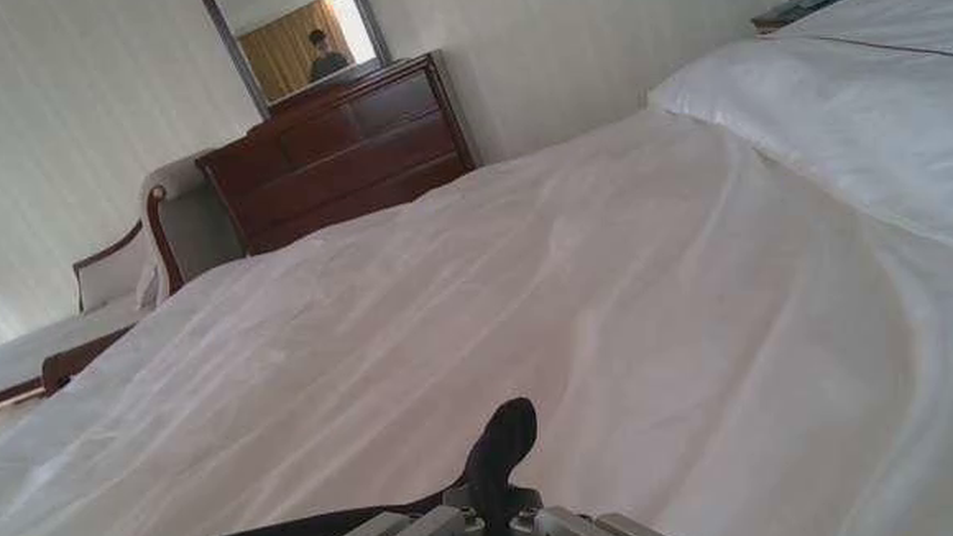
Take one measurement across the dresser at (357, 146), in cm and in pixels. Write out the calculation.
Real span ≈ 112.8 cm
Endpoints: (220, 196), (452, 112)
Apparent span = √((452 - 220)² + (196 - 112)²) = 247 px
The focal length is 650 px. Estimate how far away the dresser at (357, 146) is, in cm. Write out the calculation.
Distance from the camera = focal length · real span / apparent span = 650 · 112.8 / 247 = 296.8 cm
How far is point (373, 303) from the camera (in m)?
0.840
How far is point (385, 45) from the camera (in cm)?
305.8
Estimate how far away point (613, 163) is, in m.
0.950
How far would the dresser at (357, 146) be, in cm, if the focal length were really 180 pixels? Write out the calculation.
Distance from the camera = focal length · real span / apparent span = 180 · 112.8 / 247 = 82.2 cm
